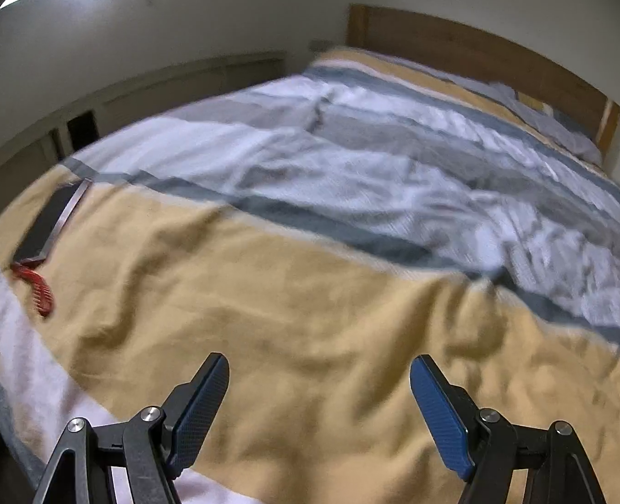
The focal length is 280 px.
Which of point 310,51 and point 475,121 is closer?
point 475,121

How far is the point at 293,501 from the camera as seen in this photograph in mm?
89

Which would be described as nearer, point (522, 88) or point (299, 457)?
point (299, 457)

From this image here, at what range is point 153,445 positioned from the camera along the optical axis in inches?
1.97

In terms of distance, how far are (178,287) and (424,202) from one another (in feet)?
0.767

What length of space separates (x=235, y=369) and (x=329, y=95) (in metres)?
0.676

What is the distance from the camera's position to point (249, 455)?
0.107 metres

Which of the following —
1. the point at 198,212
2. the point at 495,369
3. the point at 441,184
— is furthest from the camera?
the point at 441,184

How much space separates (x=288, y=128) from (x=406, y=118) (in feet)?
0.966

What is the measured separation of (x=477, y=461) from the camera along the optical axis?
0.047m

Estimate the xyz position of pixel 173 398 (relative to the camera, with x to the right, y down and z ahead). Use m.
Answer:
(-0.042, 0.043, 0.070)

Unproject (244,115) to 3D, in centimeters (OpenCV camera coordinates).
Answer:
(-11.7, -24.7, 45.7)

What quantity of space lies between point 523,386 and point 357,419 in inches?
4.43

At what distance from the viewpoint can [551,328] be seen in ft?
0.526

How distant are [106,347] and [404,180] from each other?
32.0 cm

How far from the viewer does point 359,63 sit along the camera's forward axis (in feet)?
3.609

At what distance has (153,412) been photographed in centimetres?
6.2

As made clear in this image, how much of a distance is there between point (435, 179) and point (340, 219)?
0.163 metres

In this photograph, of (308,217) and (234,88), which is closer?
(308,217)

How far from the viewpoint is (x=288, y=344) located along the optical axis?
0.151 m

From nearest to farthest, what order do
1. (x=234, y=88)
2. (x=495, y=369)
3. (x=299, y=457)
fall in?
(x=299, y=457) → (x=495, y=369) → (x=234, y=88)

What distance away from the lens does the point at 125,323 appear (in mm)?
151

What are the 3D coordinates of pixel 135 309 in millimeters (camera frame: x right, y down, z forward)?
(-116, 35, 159)
